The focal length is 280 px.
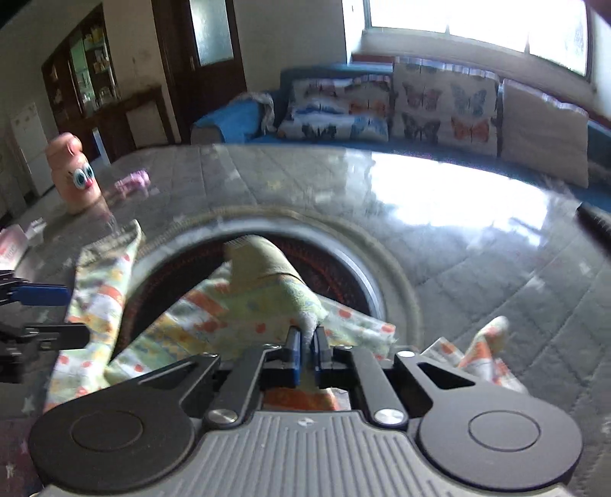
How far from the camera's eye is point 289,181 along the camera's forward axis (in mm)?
373

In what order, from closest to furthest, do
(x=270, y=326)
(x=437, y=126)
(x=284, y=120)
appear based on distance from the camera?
(x=270, y=326), (x=437, y=126), (x=284, y=120)

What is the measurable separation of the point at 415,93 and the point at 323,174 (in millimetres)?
1299

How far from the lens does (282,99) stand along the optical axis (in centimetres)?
157.7

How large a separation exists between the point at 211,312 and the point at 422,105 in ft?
5.014

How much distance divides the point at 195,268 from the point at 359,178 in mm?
238

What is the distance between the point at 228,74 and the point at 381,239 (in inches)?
96.27

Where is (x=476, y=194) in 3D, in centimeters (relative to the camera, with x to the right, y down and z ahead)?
(22.9, -9.5, 32.2)

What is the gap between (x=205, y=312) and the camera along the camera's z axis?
0.224 metres

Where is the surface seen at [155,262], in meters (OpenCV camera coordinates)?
(-0.164, -0.003, 0.279)

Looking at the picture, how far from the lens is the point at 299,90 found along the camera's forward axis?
1494 millimetres

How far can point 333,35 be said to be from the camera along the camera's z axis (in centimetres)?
135.7

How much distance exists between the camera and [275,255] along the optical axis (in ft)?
0.667

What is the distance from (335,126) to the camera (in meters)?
1.342

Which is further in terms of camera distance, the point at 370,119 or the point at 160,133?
the point at 160,133

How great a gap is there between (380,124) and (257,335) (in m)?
1.492

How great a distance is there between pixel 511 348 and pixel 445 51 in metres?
2.363

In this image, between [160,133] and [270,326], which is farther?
[160,133]

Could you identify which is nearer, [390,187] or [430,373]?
[430,373]

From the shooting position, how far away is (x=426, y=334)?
19.1cm

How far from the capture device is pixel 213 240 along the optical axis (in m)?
0.296

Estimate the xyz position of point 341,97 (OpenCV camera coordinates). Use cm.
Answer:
(20.6, -95.1, 140.6)

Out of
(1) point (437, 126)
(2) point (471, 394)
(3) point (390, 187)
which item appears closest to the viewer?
(2) point (471, 394)
